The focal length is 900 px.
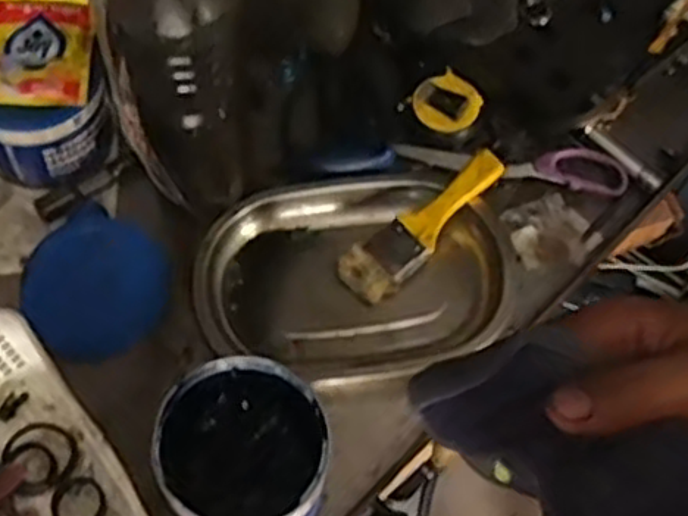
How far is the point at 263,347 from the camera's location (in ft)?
2.087

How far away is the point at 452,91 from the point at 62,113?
29.9cm

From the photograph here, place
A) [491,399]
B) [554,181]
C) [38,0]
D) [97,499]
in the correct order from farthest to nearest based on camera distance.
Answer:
[554,181] > [38,0] > [97,499] > [491,399]

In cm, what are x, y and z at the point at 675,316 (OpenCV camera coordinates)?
(13.3, 2.4, 36.6)

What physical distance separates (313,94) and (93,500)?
0.365 meters

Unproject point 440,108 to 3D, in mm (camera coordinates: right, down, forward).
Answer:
(75, -118, 705)

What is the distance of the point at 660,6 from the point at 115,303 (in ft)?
1.556

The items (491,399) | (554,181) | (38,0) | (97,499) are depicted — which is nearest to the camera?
(491,399)

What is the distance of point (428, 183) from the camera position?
2.207ft

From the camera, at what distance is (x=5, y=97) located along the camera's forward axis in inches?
23.51

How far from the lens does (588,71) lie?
67.4 centimetres

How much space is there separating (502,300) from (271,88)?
10.65 inches

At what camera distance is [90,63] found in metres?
0.618

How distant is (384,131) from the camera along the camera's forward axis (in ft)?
2.333

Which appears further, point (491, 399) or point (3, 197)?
point (3, 197)

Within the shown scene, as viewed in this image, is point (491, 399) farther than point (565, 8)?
No

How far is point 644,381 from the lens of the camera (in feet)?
1.098

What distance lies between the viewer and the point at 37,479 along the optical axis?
22.57 inches

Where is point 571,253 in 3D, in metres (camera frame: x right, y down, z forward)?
(0.171, -0.003, 0.681)

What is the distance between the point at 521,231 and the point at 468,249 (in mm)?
47

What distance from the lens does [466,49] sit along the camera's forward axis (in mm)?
697
